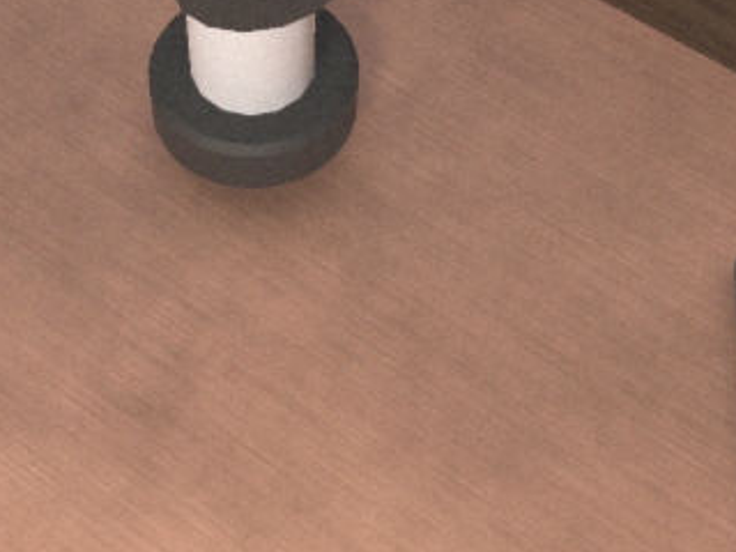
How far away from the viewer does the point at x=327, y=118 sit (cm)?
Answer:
87.5
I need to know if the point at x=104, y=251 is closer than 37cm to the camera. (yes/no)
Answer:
no
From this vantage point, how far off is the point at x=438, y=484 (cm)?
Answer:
81.9
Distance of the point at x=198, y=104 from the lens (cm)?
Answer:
87.6
